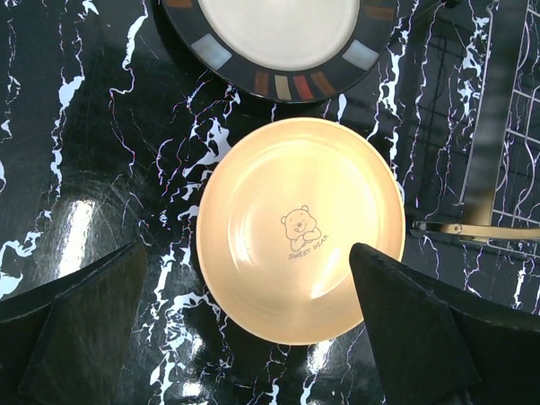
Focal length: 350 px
1. So how far away from us is the cream bear plate located at x=302, y=191 in this picture (metres)? Format: JSON
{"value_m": 0.327}
2. In the left-right direction, how far is the cream bear plate located at x=302, y=191 from the fingers (metres)? Format: JSON Use signs: + is right.
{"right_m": 0.045}
